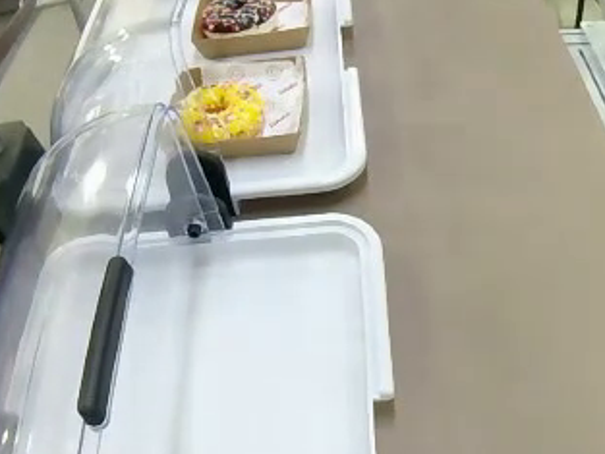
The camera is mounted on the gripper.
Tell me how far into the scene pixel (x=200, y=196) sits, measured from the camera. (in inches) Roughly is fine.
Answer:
22 inches
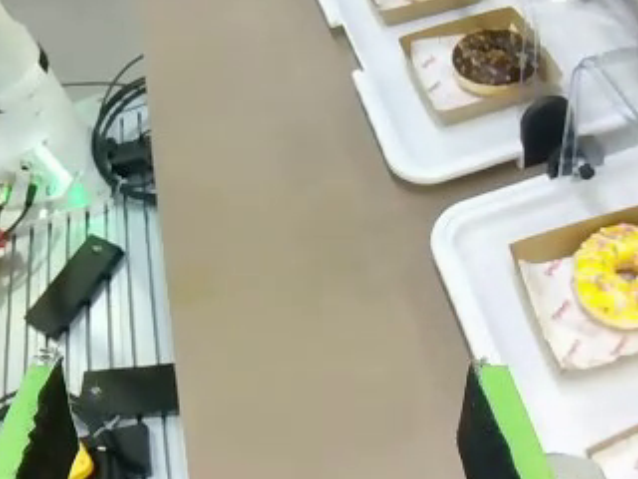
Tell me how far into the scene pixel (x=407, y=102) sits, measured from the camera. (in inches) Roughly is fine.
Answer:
30 inches
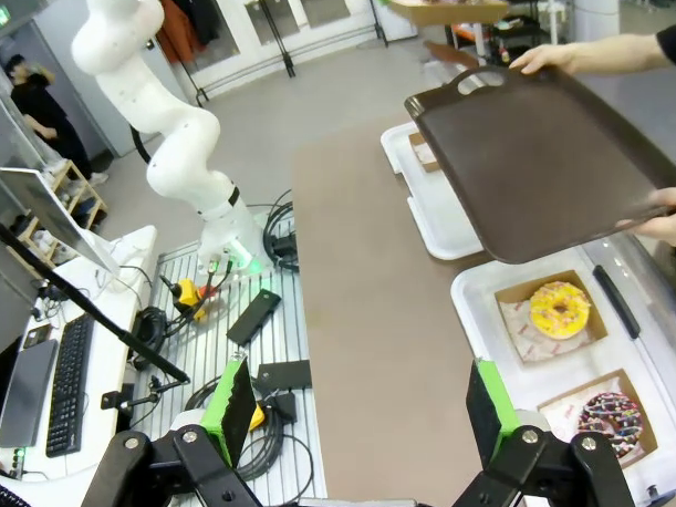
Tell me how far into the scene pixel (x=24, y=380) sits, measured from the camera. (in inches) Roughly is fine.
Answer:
36 inches
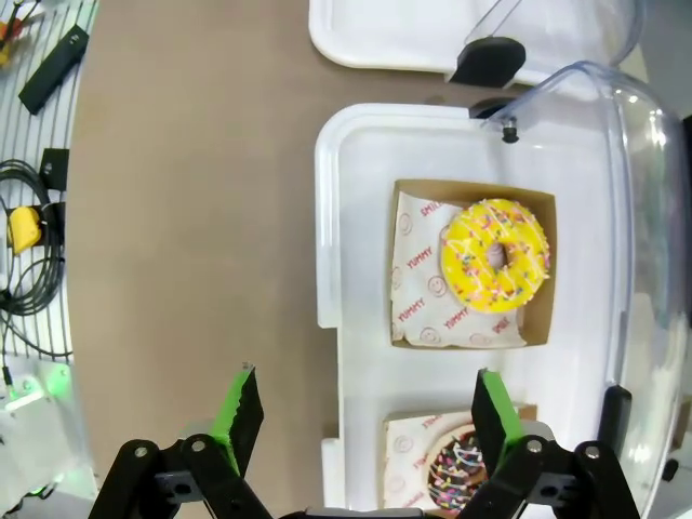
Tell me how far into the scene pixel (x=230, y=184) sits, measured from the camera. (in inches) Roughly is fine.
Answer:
13 inches
